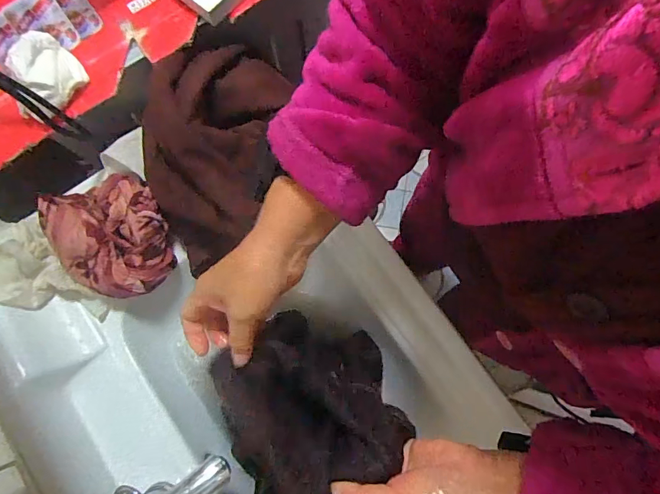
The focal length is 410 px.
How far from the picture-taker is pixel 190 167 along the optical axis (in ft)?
1.536

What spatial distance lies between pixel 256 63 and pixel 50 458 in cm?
54.6

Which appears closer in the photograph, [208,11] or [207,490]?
[207,490]

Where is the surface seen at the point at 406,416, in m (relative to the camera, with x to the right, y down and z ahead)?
(0.092, 0.204, 0.491)

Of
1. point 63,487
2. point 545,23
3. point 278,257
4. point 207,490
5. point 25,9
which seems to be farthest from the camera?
point 25,9

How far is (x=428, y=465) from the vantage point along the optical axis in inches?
11.84

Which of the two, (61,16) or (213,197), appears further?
(61,16)

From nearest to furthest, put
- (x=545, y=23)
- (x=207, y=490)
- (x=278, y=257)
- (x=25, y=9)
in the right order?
(x=545, y=23), (x=278, y=257), (x=207, y=490), (x=25, y=9)

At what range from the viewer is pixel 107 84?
0.495 meters

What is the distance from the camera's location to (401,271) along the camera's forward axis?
1.799ft

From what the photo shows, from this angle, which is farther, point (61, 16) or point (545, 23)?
point (61, 16)

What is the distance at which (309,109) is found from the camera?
295 millimetres

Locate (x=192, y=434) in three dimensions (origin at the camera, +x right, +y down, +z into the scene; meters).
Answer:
(-0.182, 0.250, 0.544)

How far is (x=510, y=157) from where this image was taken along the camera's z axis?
176 millimetres

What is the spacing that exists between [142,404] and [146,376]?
0.034 metres

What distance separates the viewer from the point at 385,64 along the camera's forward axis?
273 mm

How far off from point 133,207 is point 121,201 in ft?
0.090

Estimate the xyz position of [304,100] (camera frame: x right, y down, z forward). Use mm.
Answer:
(-19, -108, 302)

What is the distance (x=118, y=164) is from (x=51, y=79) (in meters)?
0.117

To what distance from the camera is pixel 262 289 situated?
0.331 meters

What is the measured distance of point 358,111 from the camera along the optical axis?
28.4 cm

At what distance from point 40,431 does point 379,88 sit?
1.758 ft

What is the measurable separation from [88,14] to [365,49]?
443mm
